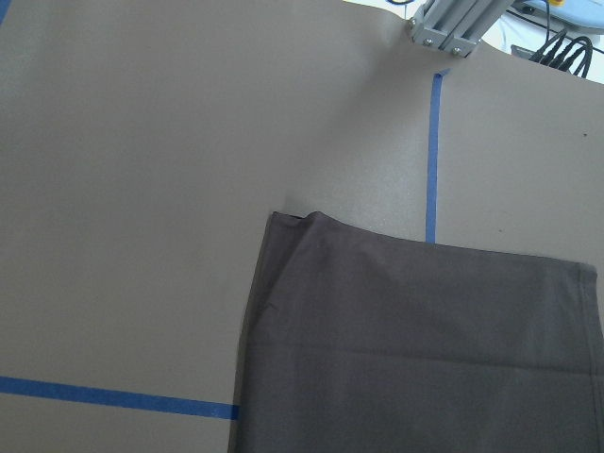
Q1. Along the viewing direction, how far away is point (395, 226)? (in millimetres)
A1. ~397 mm

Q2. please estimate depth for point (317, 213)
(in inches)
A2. ~15.0 in

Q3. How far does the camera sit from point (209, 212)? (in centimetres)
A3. ~35.8 cm

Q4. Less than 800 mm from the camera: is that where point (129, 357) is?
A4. Yes

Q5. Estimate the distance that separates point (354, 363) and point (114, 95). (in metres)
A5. ~0.296 m

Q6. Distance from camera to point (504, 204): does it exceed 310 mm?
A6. Yes

